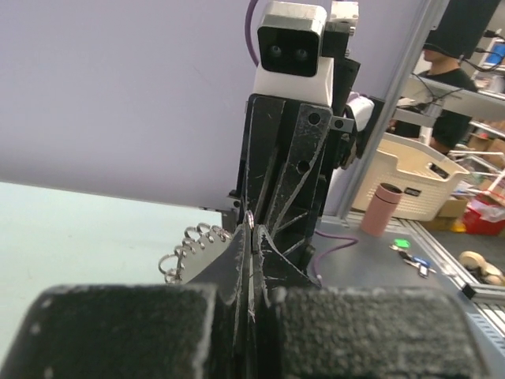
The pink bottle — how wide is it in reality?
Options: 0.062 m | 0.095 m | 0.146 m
0.062 m
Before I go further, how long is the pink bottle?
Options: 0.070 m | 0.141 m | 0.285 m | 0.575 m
0.141 m
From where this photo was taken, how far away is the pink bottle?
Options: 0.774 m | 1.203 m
0.774 m
